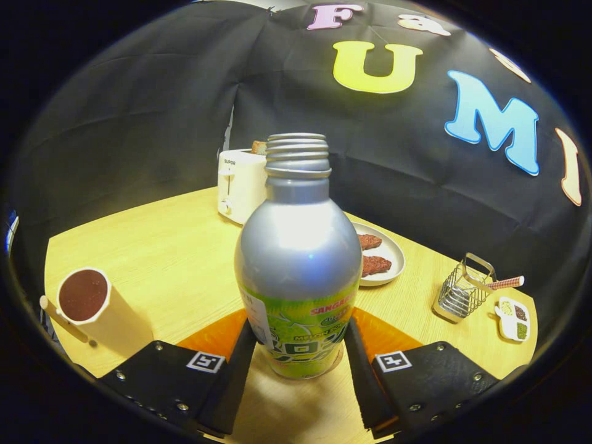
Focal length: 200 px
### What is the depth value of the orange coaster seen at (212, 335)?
9.3 cm

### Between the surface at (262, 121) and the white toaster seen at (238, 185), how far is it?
57.0 cm

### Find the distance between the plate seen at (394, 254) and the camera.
35.2 cm

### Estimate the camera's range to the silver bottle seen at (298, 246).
7.6 cm

